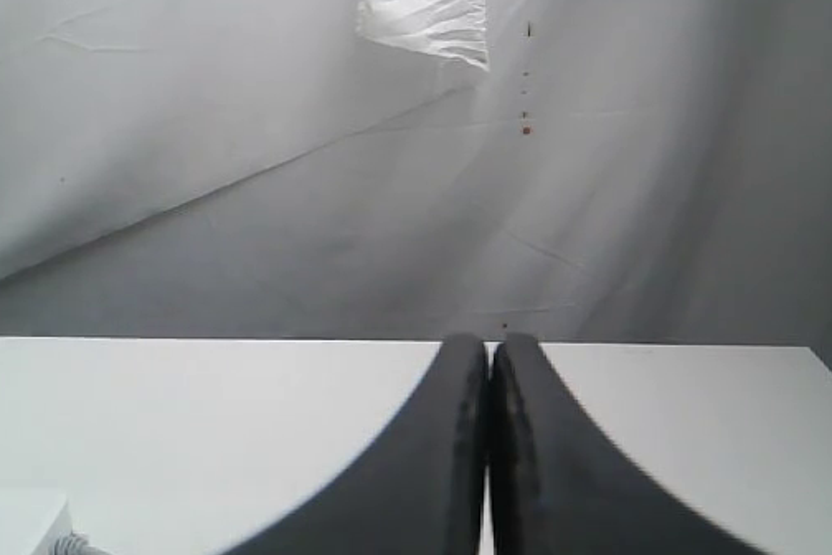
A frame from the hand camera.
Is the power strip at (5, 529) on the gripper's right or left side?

left

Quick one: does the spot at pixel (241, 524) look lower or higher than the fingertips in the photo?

lower

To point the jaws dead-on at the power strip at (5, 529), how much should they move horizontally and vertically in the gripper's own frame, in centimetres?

left by 23.4 centimeters, down by 21.9 centimeters

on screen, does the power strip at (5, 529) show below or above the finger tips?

below

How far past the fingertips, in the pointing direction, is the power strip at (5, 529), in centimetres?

~22.9 centimeters

